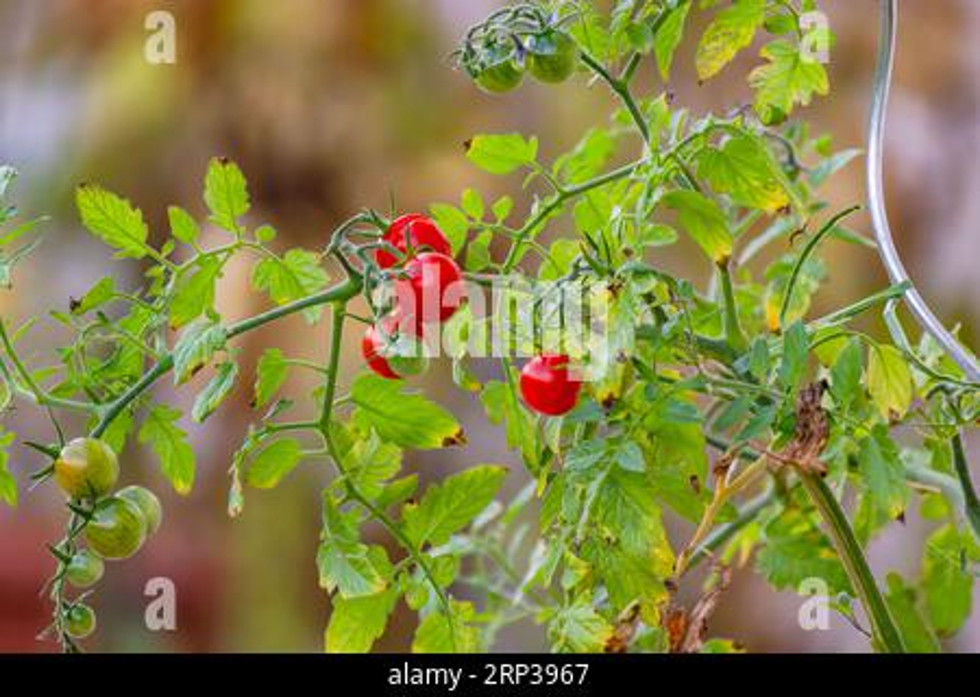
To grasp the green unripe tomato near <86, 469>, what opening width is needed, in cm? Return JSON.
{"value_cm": 2}
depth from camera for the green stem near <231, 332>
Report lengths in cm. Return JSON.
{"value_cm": 68}
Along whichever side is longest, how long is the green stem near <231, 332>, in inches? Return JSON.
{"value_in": 4}
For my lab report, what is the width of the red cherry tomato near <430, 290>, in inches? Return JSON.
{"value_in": 1}
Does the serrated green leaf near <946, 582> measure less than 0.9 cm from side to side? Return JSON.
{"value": false}
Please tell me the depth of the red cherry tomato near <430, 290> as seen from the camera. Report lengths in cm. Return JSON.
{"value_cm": 69}
